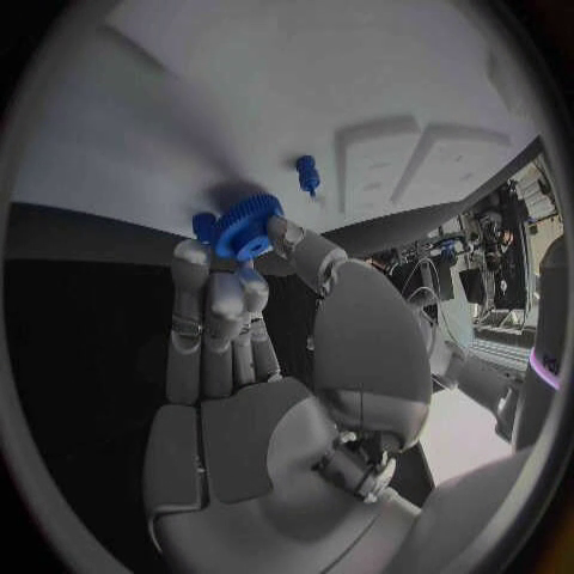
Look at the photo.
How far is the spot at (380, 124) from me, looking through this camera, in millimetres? Approx. 66 millimetres.
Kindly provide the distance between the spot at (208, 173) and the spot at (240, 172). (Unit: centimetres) Approx. 2.1 centimetres.
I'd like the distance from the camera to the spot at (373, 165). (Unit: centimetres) Approx. 9.5 centimetres.
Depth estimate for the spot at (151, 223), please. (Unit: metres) Approx. 0.111 metres.
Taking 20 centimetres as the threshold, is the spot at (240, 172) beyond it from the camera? No.
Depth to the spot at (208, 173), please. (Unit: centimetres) Approx. 8.8 centimetres.
